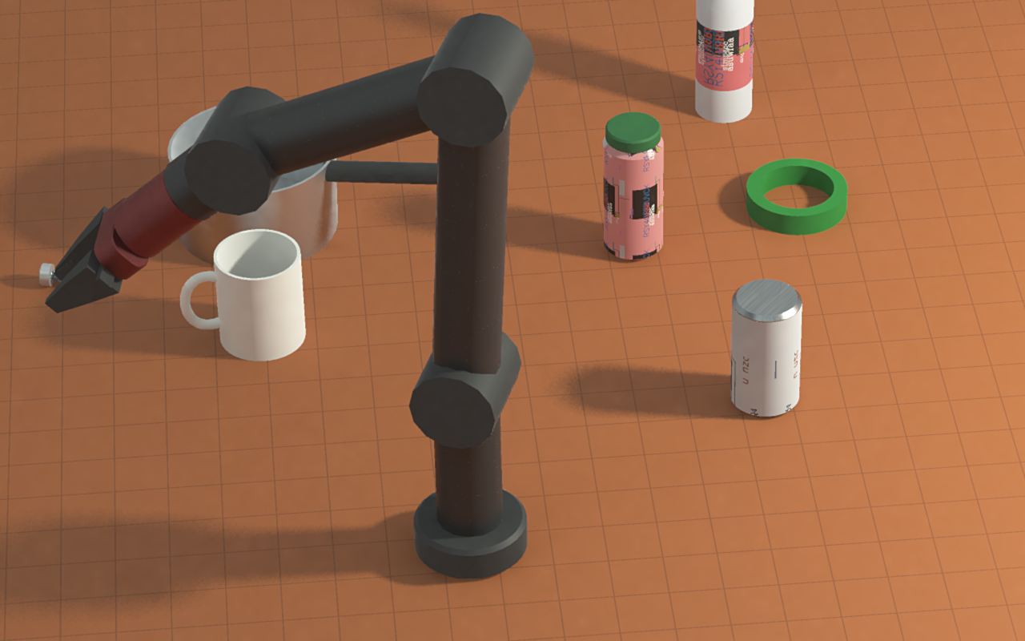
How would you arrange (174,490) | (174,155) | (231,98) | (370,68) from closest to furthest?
1. (231,98)
2. (174,490)
3. (174,155)
4. (370,68)

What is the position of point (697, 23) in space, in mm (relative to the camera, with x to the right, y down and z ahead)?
(194, -310, 4149)

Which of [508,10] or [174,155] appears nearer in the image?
[174,155]

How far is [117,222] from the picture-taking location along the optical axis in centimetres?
353.3

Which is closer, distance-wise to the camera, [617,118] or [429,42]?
[617,118]

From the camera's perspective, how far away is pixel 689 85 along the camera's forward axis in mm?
4258

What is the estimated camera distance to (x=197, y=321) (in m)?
3.884

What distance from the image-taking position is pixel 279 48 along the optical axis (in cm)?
433.2

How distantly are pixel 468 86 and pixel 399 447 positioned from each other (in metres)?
0.576

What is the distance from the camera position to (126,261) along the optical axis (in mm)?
3532

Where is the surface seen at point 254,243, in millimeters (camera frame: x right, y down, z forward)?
(-253, -76, 3898)

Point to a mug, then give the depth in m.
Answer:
(255, 295), 3.836 m

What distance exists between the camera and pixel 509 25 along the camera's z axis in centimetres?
334.6

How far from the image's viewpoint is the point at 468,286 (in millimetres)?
3438

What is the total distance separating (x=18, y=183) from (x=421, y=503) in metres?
0.720

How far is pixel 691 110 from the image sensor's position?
421.8 cm

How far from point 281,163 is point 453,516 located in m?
0.381

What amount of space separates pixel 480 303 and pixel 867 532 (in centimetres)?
46.2
